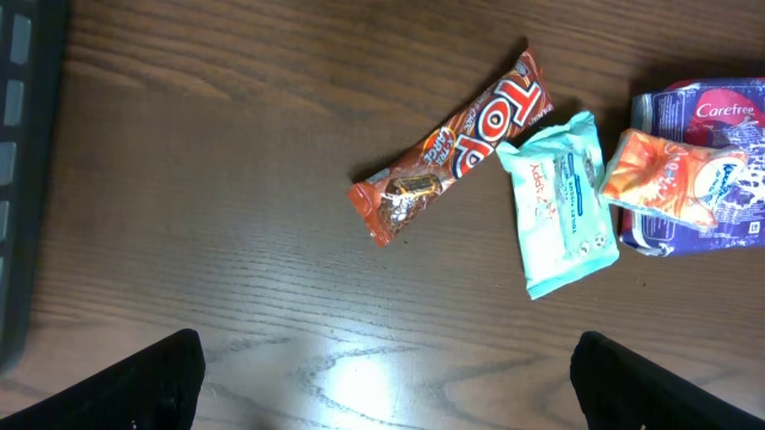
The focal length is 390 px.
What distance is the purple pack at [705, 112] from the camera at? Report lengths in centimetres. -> About 26.2 cm.
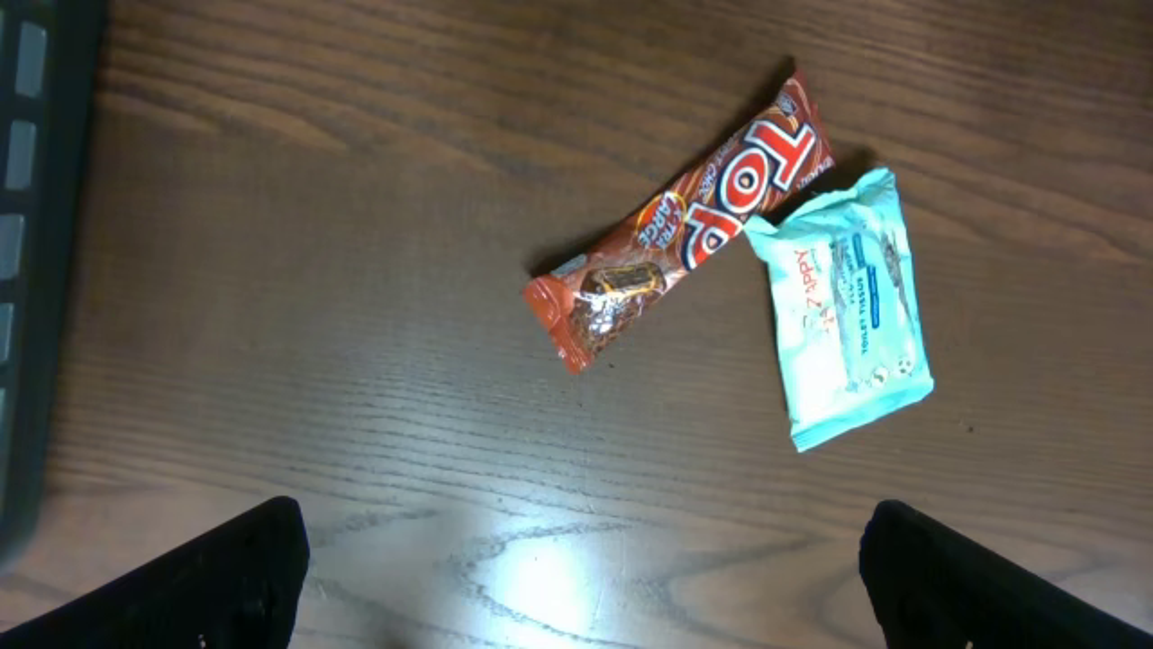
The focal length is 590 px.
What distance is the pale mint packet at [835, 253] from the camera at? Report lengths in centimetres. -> About 27.9 cm.
